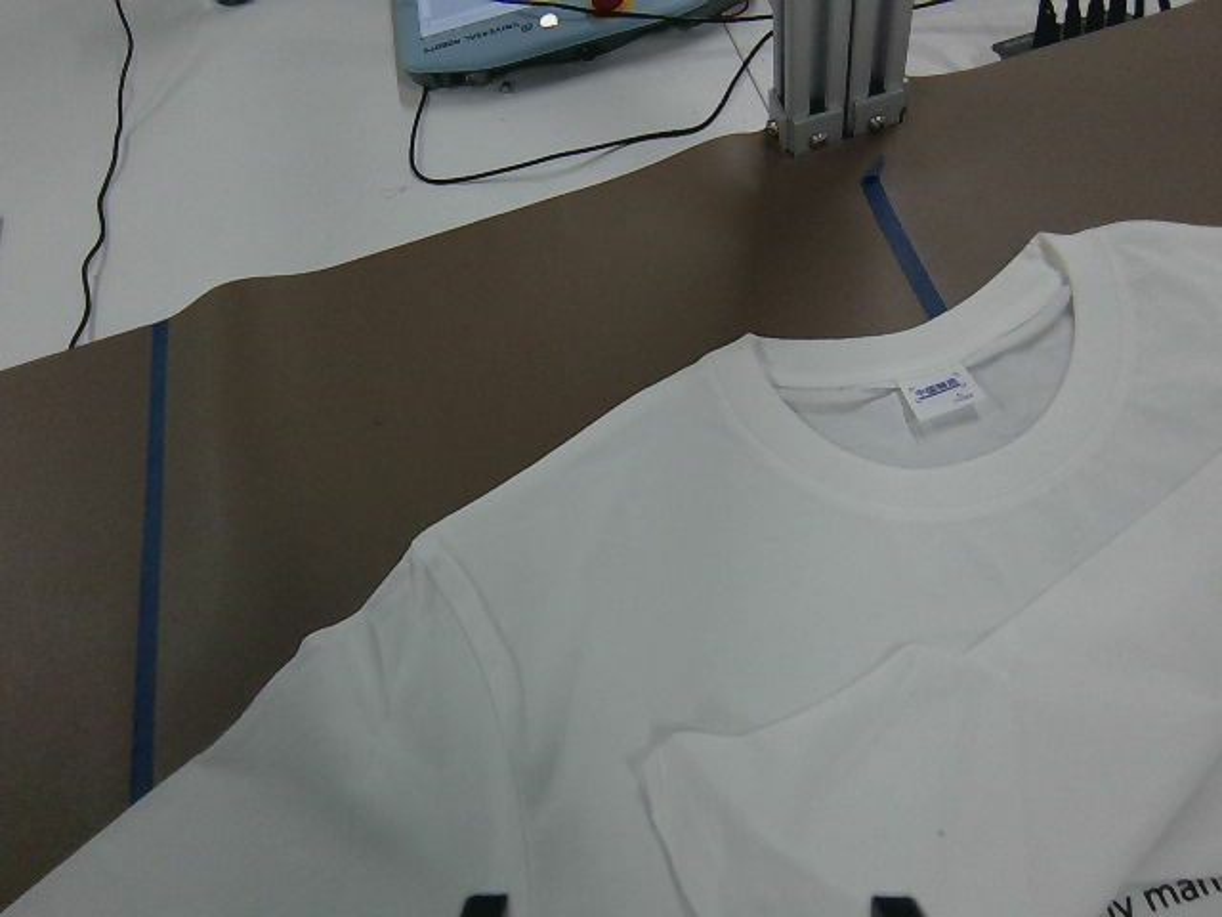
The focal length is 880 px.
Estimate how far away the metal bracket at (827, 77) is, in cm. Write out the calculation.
True size ≈ 6.8 cm
Endpoints: (774, 77), (904, 77)
Size in the image = 904 - 774 = 130 px
Depth = focal length · true size / size in the image = 880 · 6.8 / 130 = 46.0 cm
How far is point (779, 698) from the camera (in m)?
0.343
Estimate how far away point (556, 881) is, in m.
0.325
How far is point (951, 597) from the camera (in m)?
0.351
